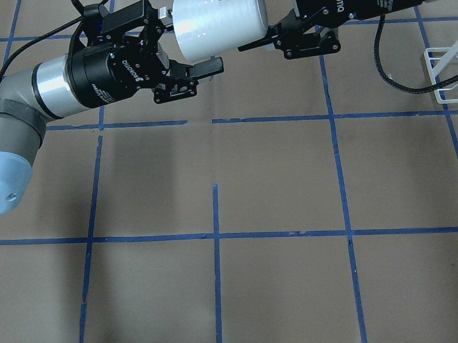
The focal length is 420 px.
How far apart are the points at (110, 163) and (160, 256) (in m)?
0.219
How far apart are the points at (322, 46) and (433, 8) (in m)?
0.698
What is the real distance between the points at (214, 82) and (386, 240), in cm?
46.4
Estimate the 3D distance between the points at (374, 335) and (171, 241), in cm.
38.3
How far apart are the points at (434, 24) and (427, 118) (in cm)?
24.1
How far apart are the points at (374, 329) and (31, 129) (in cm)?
63.8
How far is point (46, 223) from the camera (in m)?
0.812
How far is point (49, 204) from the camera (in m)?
0.831
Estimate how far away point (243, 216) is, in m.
0.798
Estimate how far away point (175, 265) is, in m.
0.769
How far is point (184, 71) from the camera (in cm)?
54.5
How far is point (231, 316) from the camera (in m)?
0.723
